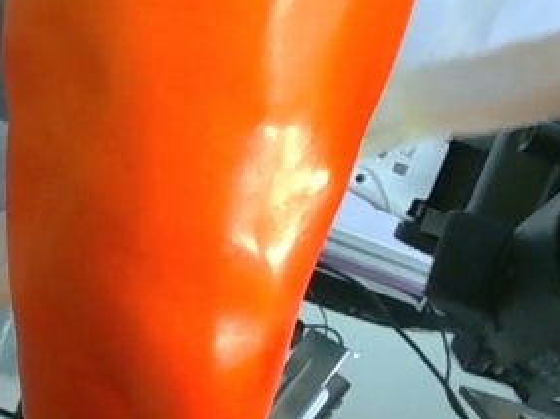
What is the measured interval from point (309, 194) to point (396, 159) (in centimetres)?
41.1

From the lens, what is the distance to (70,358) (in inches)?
3.91

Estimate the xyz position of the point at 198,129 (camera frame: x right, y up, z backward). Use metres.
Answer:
(-0.008, 0.008, -0.084)

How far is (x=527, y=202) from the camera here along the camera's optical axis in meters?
0.270

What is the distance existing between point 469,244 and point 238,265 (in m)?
0.175

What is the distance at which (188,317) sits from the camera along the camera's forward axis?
9.4 centimetres

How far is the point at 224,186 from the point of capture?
0.286 feet

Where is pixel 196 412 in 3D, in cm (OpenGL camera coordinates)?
(-1.0, -2.4, -10.0)

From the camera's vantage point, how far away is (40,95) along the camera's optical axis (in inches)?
3.39

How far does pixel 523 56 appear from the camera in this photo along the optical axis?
11.7 centimetres

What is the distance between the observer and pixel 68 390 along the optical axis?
0.333 feet

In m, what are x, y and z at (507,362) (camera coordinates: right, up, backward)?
(0.061, -0.042, -0.238)

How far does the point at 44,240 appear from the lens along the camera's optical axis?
9.3 centimetres

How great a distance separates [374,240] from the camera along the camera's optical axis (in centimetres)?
77.1
